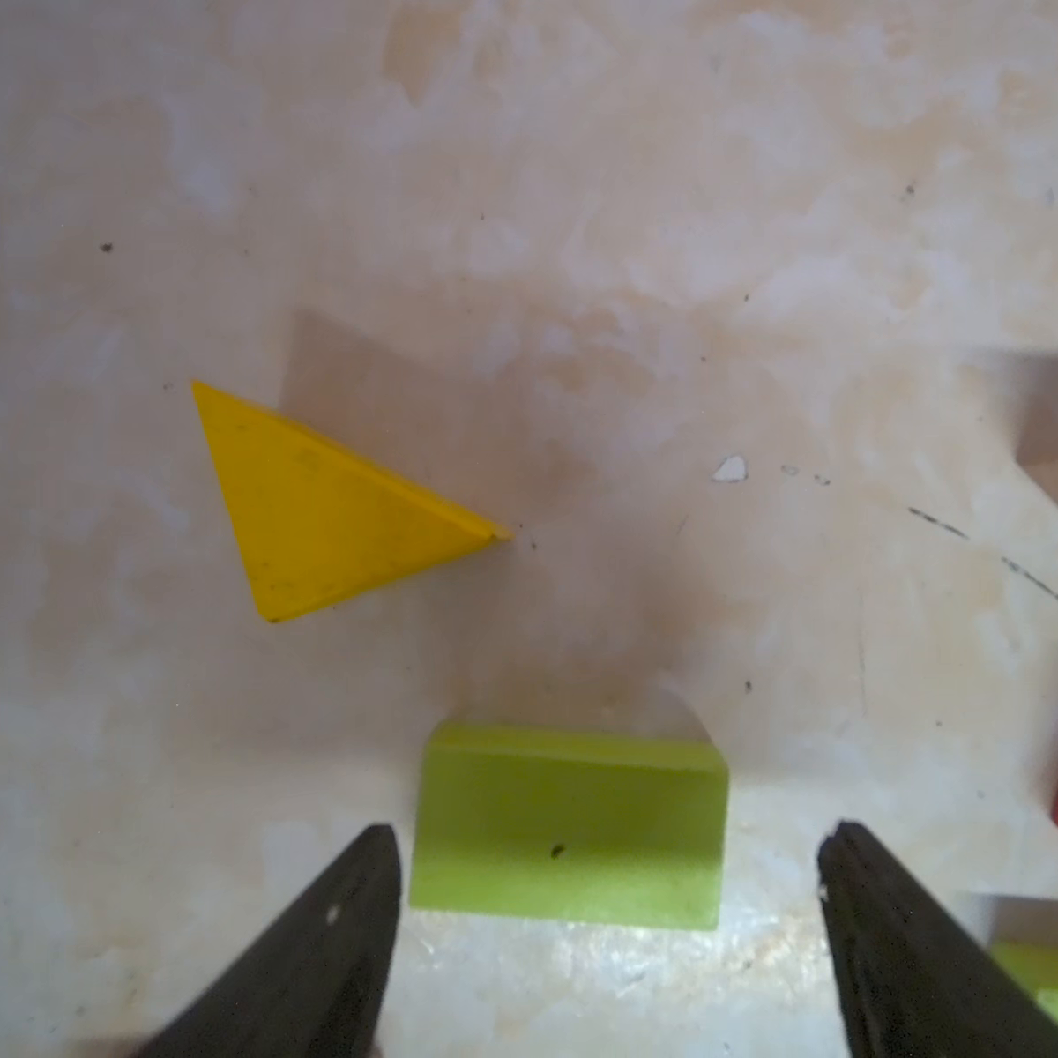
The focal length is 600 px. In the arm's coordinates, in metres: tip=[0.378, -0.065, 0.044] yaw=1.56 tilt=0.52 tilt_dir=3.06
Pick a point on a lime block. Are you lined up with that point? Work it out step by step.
Lime block: pixel (570, 825)
Spot straight below the gripper: (607, 818)
Gap right in the image ≈ -0.006 m
Gap up in the image ≈ -0.001 m
Image right, in the arm's axes = (cos(yaw), sin(yaw)) = (cos(1.56), sin(1.56)) = (0.011, 1.000)
Image up, in the arm's axes = (-sin(yaw), cos(yaw)) = (-1.000, 0.011)
Move = gap right × image right + gap up × image up = -0.006 × (0.011, 1.000) + (-0.001) × (-1.000, 0.011) = (0.001, -0.006) m
Target = tip + move = (0.378, -0.065) + (0.001, -0.006) = (0.379, -0.071) m
Length of the move = √(0.001² + (-0.006)²) = 0.006 m
Lined up (within 0.02 m)? 0.006 < 0.02, so yes
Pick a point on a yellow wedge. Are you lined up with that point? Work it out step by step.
Yellow wedge: pixel (321, 512)
Spot straight below the gripper: (607, 818)
Gap right in the image ≈ -0.048 m
Gap up in the image ≈ 0.052 m
Image right, in the arm's axes = (cos(yaw), sin(yaw)) = (cos(1.56), sin(1.56)) = (0.011, 1.000)
Image up, in the arm's axes = (-sin(yaw), cos(yaw)) = (-1.000, 0.011)
Move = gap right × image right + gap up × image up = -0.048 × (0.011, 1.000) + 0.052 × (-1.000, 0.011) = (-0.053, -0.047) m
Target = tip + move = (0.378, -0.065) + (-0.053, -0.047) = (0.325, -0.112) m
Length of the move = √((-0.053)² + (-0.047)²) = 0.071 m
Lined up (within 0.02 m)? 0.071 ≥ 0.02, so no
